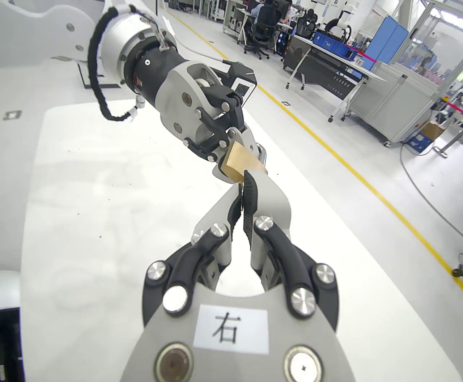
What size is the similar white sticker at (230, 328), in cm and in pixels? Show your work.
True span ≈ 2.4 cm
Opposite edges: (196, 326), (268, 332)
Span in the image = √((268 − 196)² + (332 − 326)²) = 72 px
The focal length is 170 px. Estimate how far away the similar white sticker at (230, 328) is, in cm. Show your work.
Distance = focal length × true span ÷ span in the image = 170 × 2.4 ÷ 72 = 5.7 cm
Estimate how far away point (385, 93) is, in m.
2.408
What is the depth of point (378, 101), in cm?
250.9
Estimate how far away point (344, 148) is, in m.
2.169
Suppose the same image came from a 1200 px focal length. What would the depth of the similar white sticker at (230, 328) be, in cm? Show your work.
Distance = focal length × true span ÷ span in the image = 1200 × 2.4 ÷ 72 = 40.0 cm
